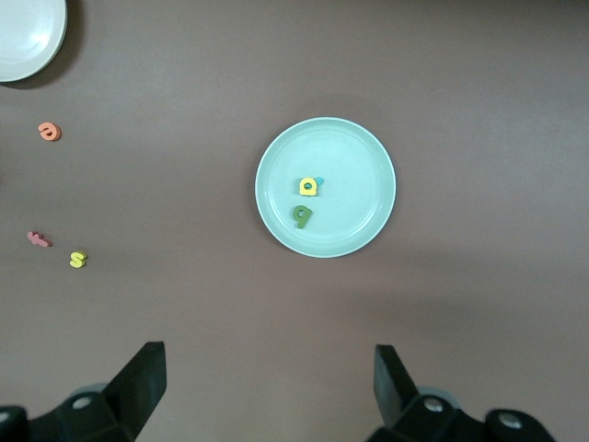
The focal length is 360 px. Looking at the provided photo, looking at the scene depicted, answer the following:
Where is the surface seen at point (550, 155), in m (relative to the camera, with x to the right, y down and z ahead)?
(0.370, -0.098, 0.514)

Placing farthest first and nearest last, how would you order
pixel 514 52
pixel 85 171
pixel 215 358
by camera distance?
pixel 215 358, pixel 85 171, pixel 514 52

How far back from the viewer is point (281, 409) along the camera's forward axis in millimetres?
599

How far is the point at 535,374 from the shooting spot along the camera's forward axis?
57.5 cm

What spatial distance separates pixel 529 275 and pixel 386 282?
0.221 meters

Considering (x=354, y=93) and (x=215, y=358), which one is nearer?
(x=354, y=93)

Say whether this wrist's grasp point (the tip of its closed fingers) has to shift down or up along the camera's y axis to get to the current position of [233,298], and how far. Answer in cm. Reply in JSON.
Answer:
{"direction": "down", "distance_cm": 6.1}

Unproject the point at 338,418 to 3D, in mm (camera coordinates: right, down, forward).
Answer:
(70, 332, 599)

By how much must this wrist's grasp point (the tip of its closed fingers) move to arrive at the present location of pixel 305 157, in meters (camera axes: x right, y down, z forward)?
(0.023, -0.153, 0.350)

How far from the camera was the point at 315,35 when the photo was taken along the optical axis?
19.35 inches

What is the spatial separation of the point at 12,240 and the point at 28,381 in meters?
0.247

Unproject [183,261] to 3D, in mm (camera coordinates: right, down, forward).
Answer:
(-177, 62, 556)

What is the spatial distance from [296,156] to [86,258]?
1.206 feet

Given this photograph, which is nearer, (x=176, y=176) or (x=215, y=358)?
(x=176, y=176)

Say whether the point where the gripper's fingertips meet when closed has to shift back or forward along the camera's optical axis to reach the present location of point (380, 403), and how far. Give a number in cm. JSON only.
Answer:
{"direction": "back", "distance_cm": 2.6}

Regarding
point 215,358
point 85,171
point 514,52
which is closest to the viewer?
point 514,52

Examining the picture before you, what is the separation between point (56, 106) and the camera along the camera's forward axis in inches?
20.34

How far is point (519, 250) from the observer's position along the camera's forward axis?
539 millimetres

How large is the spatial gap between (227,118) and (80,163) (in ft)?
0.769

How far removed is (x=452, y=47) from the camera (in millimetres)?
491

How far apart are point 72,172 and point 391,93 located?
48.7cm

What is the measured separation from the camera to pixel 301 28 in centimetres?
49.0

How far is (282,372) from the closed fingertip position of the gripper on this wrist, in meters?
0.462

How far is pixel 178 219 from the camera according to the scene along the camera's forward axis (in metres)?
0.544

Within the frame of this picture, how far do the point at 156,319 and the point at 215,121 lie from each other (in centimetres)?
33.0

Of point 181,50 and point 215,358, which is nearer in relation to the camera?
point 181,50

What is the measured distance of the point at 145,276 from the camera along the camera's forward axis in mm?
562
